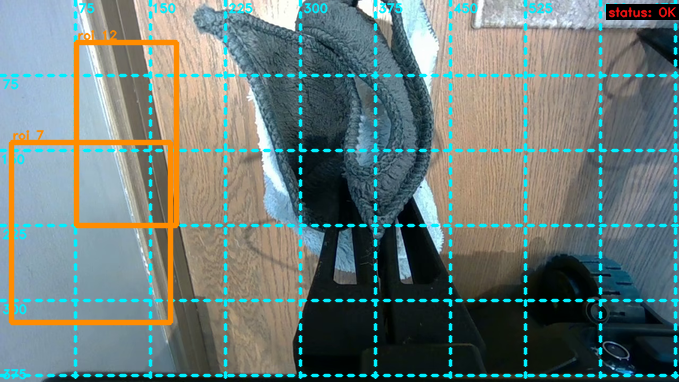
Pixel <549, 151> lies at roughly 474 millimetres from the camera.
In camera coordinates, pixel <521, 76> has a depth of 435 millimetres.
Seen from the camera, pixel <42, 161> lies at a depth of 318 millimetres.
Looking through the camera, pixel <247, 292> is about 587 millimetres away.
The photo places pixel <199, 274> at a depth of 575 millimetres.
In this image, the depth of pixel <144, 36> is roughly 424 millimetres.
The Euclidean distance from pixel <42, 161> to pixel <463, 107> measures 466 millimetres.
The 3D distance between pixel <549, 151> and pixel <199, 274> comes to 566 millimetres.
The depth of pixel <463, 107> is 454 millimetres.
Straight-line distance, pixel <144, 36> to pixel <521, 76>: 473 millimetres.
